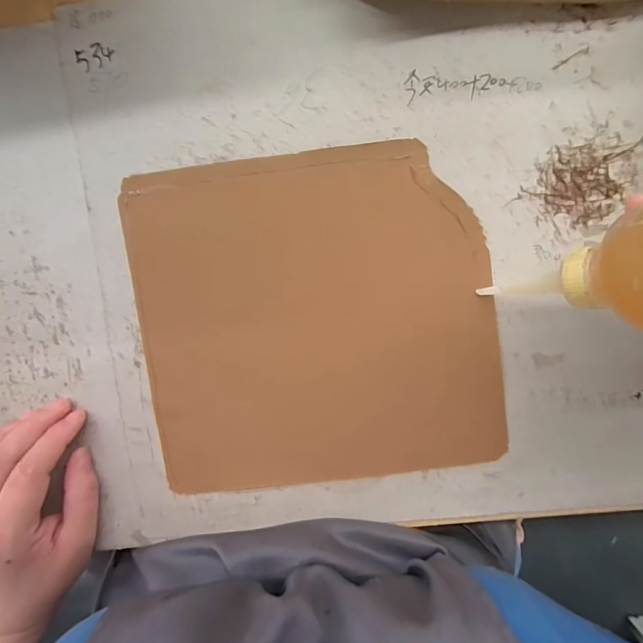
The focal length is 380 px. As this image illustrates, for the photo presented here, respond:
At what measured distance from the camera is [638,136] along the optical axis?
236mm

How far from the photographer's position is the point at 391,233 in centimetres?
25.3

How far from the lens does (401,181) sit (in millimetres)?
245

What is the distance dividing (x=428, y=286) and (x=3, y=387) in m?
0.31

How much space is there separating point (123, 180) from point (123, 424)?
0.17 metres

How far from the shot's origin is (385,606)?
0.19m

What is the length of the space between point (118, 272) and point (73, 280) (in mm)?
34

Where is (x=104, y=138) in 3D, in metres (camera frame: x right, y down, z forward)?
(-0.145, -0.123, 0.250)

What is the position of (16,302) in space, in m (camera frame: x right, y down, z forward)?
(-0.216, -0.014, 0.267)

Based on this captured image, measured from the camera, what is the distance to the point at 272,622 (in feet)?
0.58

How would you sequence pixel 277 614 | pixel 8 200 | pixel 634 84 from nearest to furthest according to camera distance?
pixel 277 614 → pixel 634 84 → pixel 8 200

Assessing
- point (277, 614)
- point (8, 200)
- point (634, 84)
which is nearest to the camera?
point (277, 614)

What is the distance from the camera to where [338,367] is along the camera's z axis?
0.861ft

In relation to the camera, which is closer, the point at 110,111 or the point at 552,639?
the point at 552,639

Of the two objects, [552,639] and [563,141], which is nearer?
[552,639]

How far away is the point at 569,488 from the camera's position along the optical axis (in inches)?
10.31

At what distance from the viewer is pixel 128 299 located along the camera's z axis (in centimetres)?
26.1

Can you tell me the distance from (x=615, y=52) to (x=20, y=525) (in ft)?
1.51

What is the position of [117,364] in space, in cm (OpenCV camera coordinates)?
(-14.3, 3.0, 26.6)

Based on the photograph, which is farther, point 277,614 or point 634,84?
point 634,84

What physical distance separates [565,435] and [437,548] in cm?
11.4

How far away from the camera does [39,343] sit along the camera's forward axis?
0.27m

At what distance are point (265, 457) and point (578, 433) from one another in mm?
212
